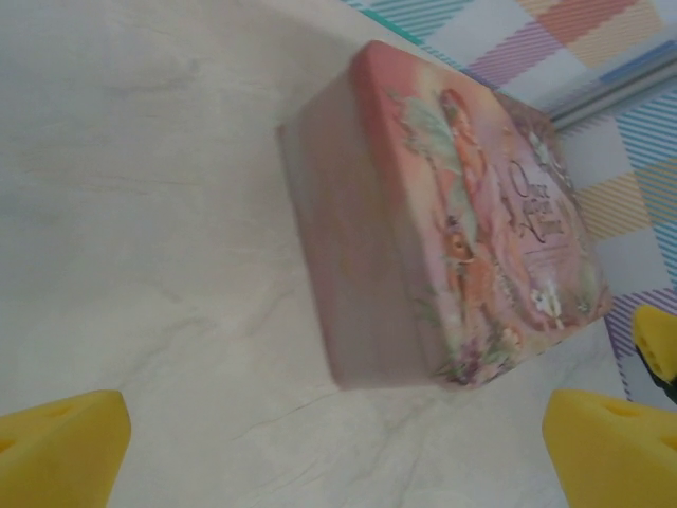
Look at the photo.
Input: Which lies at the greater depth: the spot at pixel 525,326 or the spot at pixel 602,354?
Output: The spot at pixel 602,354.
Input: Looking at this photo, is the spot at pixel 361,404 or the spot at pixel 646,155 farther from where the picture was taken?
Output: The spot at pixel 646,155.
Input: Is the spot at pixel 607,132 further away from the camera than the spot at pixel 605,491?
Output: Yes.
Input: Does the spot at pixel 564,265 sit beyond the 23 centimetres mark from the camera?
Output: Yes.
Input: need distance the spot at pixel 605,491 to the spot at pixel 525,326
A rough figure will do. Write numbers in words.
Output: Sixteen centimetres.
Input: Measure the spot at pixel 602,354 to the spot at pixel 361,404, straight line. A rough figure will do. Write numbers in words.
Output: Forty-three centimetres.
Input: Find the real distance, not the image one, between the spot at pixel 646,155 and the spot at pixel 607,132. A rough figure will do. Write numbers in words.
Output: Seven centimetres.
